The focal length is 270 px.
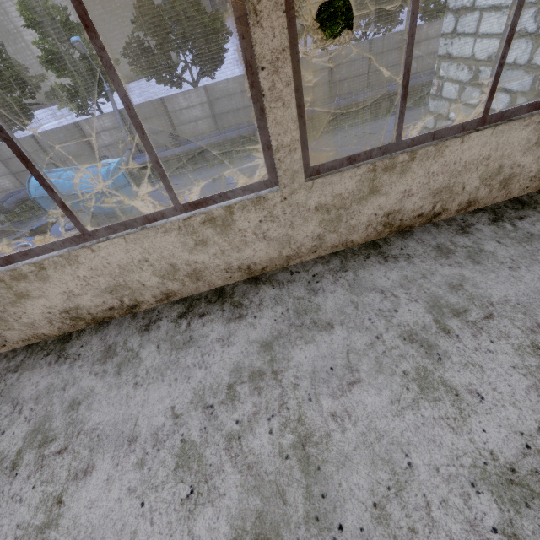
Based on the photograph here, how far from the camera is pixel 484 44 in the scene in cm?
342

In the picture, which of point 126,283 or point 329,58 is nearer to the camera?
point 126,283

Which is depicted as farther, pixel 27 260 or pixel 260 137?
pixel 27 260

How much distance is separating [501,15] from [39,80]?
91.3 feet

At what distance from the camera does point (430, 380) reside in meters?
1.67

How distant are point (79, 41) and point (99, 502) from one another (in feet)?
69.9

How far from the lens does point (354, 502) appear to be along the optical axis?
134 centimetres

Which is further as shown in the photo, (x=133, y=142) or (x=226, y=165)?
(x=133, y=142)

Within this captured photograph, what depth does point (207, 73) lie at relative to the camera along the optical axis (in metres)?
22.6

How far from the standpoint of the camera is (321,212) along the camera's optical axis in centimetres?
231

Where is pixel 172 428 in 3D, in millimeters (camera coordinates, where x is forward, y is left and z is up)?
(1764, 637, -1033)

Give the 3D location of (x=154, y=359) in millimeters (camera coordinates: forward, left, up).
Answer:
(2166, 924, -721)

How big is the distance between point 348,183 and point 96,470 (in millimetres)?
2642

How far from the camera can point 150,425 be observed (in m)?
1.80

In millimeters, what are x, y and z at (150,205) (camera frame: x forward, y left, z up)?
(14750, 6522, 3526)

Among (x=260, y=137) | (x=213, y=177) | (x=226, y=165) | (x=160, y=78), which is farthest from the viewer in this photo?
(x=160, y=78)

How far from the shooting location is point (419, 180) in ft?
7.62

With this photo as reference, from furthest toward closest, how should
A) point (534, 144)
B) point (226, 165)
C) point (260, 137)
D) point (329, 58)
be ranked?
point (329, 58)
point (226, 165)
point (534, 144)
point (260, 137)

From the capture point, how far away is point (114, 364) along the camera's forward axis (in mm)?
2215

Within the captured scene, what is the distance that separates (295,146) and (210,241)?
997mm

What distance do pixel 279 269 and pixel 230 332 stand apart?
784mm

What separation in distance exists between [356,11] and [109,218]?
74.6ft

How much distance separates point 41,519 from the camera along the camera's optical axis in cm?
155
